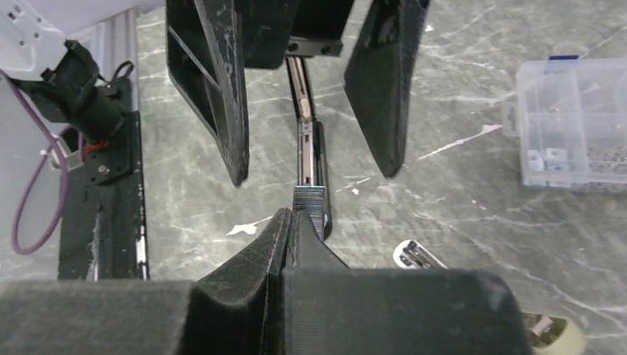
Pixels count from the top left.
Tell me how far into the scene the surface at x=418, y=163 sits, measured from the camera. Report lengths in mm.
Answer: 420 mm.
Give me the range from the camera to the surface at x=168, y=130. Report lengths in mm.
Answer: 538 mm.
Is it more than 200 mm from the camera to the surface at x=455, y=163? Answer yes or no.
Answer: Yes.
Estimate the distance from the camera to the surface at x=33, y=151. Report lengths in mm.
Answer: 584 mm.
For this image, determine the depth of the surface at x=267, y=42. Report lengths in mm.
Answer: 188 mm.
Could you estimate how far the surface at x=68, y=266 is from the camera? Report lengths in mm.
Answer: 458 mm.
